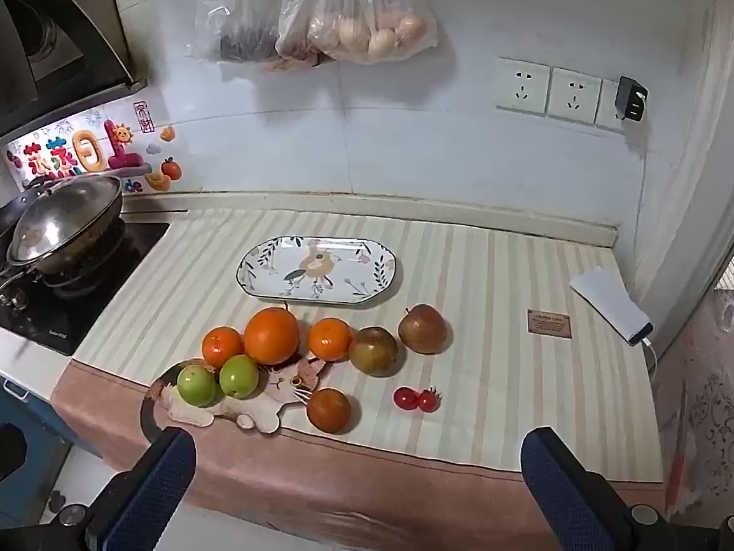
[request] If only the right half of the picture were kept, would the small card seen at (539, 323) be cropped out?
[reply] no
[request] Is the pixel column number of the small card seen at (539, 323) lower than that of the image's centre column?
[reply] no
